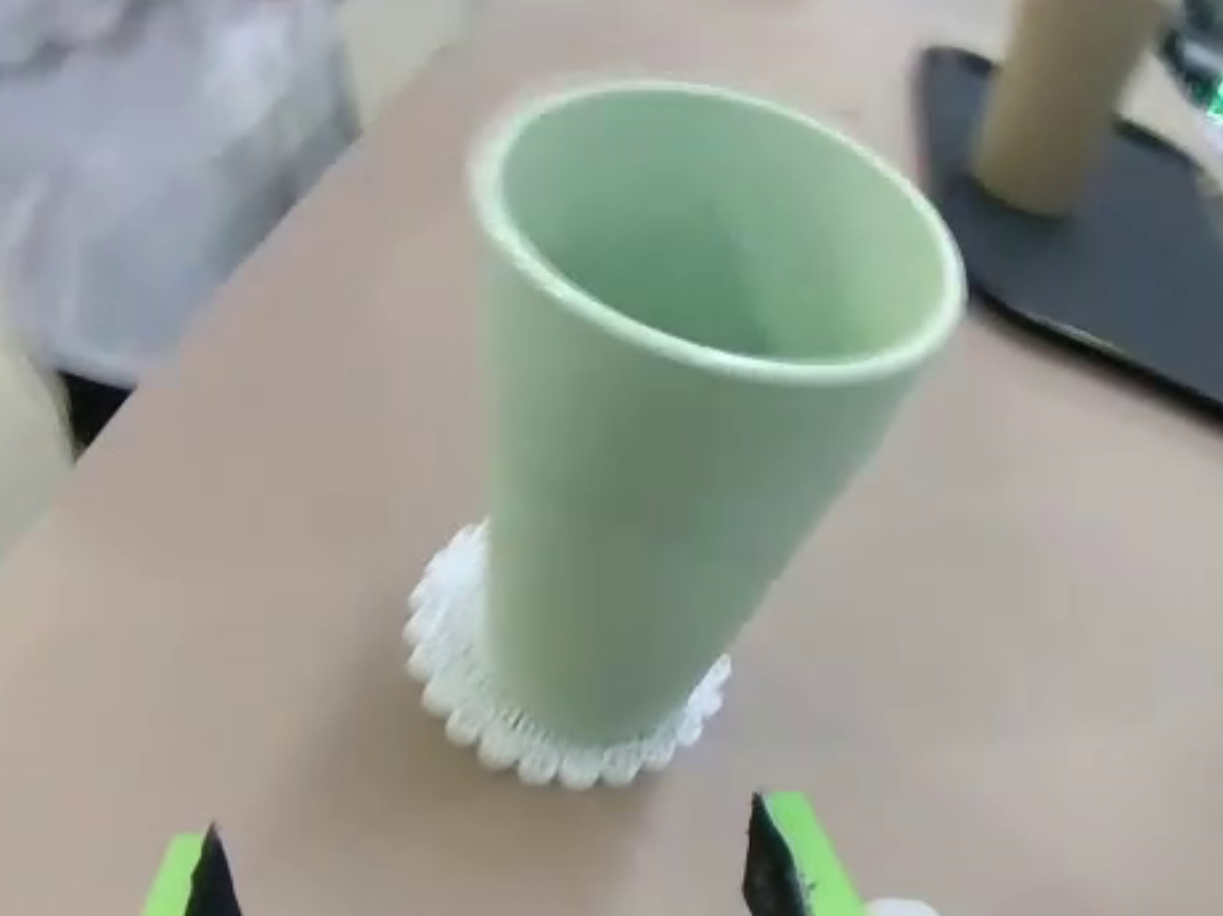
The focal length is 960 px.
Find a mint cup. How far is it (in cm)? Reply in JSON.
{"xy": [692, 416], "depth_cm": 13.5}
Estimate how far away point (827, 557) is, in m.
0.300
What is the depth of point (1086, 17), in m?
0.375
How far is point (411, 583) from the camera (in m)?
0.276
